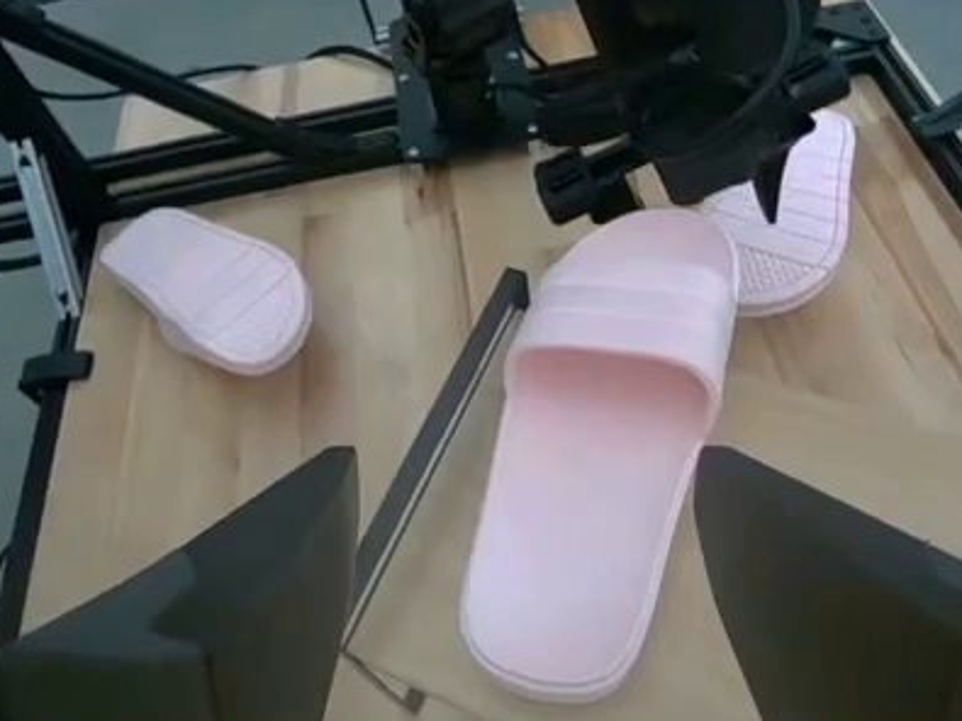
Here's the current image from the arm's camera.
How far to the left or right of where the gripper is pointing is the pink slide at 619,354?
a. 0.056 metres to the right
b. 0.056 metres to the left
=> a.
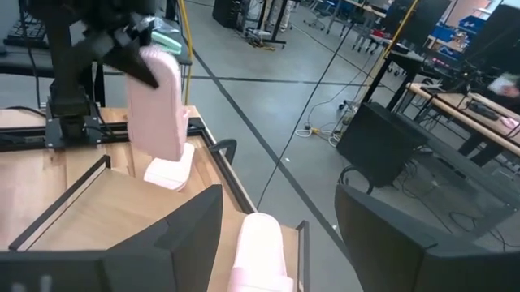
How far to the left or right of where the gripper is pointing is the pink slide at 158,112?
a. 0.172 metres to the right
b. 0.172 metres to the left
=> b.
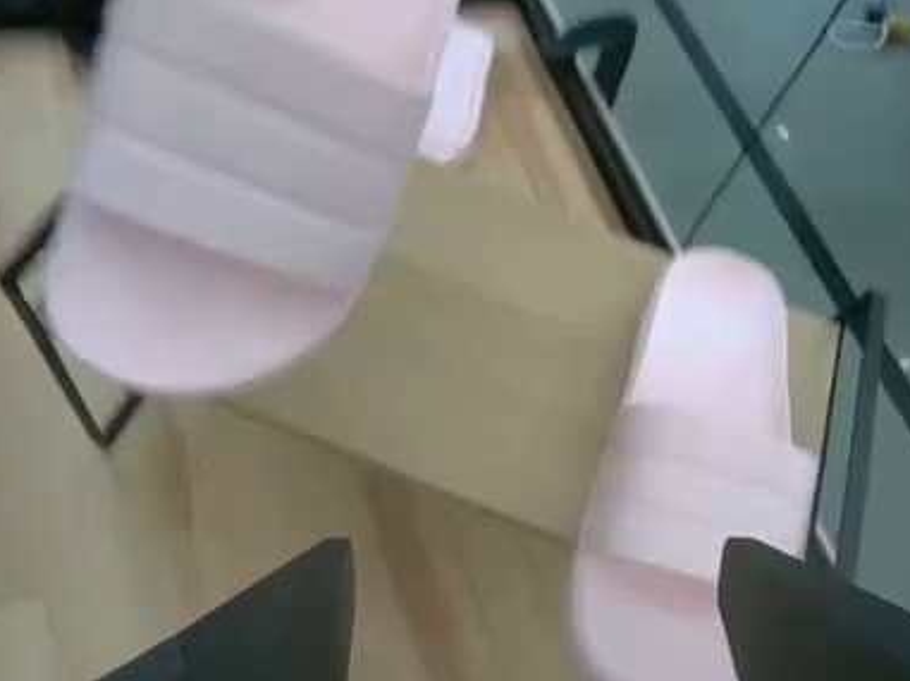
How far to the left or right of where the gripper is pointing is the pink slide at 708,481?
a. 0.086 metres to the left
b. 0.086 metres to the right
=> b.
